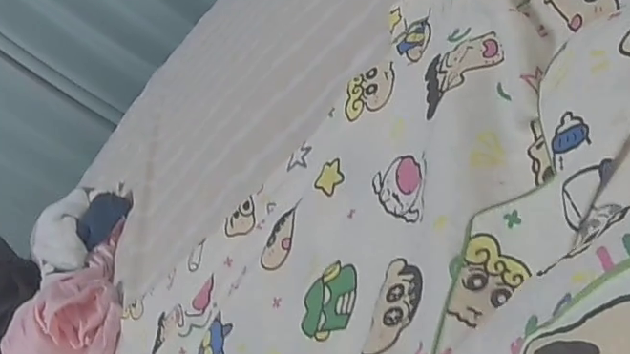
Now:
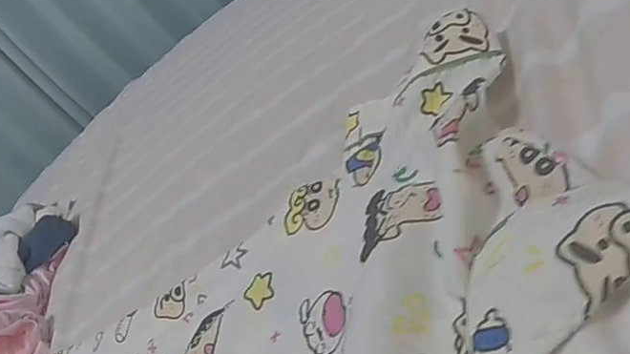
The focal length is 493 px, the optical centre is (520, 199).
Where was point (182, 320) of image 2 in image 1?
[255, 230]
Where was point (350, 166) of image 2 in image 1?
[402, 49]
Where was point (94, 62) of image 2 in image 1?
[116, 60]
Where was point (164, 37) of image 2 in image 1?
[182, 22]
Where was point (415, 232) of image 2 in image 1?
[478, 77]
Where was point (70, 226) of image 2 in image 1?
[124, 201]
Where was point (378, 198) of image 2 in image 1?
[435, 63]
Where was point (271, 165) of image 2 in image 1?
[320, 81]
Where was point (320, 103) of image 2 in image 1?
[358, 18]
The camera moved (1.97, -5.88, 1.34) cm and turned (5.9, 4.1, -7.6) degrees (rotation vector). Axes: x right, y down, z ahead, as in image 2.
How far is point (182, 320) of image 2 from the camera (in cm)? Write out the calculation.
Match in image 1: (255, 230)
Lens distortion: too large to triangulate
Depth ~ 31.3 cm
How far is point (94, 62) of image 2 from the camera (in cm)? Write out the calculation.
Match in image 1: (116, 60)
Lens distortion: too large to triangulate
Depth ~ 122.2 cm
